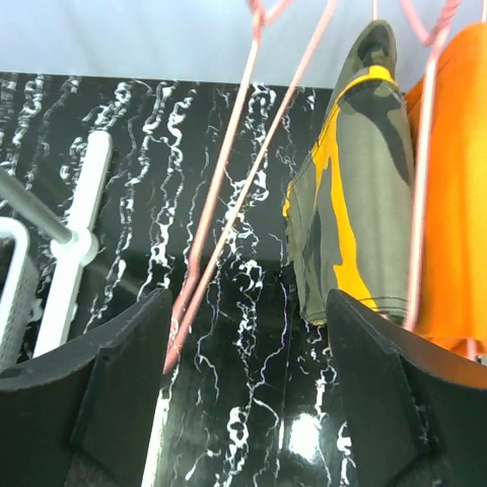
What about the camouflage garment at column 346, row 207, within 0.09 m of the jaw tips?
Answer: No.
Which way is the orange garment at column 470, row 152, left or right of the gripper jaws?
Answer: Right.
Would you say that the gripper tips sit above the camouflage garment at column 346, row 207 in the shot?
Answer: No.
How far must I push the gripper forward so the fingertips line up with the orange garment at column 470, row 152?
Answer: 0.163 m.
